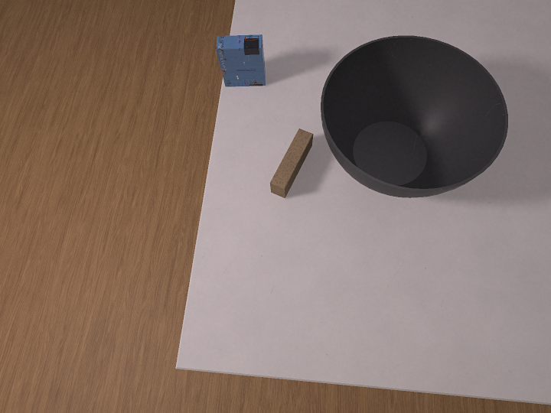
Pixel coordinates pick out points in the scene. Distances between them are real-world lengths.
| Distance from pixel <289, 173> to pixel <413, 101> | 8 inches |
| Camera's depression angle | 69 degrees |
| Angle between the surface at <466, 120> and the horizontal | 64 degrees |
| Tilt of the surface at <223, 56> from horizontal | 90 degrees |
